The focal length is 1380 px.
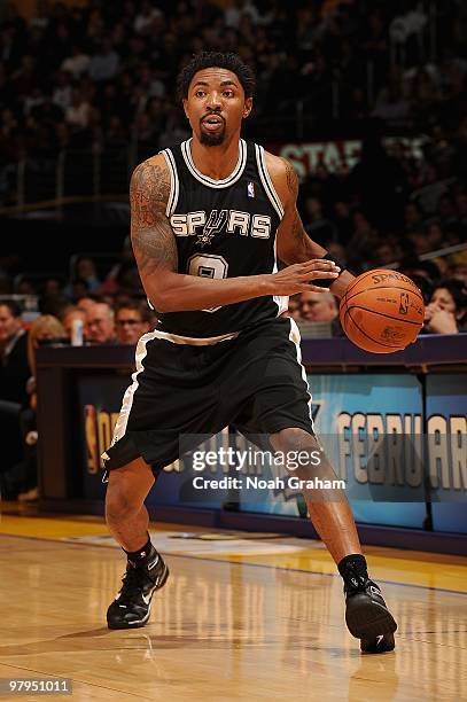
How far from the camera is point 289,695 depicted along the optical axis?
4.45 metres

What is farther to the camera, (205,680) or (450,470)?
(450,470)

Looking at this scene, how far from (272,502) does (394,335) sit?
3831mm

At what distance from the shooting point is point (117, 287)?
644 inches

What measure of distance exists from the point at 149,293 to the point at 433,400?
2984 mm

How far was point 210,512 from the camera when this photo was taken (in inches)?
371

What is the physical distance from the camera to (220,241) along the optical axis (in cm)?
548

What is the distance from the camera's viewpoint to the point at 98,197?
63.0 feet

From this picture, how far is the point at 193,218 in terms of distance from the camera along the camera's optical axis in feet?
18.0

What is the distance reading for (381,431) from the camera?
816 cm

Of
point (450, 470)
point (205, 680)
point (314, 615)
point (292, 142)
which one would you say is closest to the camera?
point (205, 680)

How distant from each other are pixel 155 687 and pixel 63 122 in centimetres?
1727

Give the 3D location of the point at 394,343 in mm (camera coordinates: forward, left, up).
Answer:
(5391, -627, 29)

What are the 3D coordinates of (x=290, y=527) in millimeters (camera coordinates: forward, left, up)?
(8836, -367, -1127)

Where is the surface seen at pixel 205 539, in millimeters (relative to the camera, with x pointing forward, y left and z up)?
(8797, 175, -1203)

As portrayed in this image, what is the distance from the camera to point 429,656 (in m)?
5.04

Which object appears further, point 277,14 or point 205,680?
point 277,14

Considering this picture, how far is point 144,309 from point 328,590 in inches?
184

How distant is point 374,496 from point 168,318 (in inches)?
120

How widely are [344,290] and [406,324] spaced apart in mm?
318

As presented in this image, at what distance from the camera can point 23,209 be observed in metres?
19.6

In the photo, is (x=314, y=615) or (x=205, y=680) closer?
(x=205, y=680)

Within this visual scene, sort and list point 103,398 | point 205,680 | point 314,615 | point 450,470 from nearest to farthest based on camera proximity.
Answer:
point 205,680
point 314,615
point 450,470
point 103,398
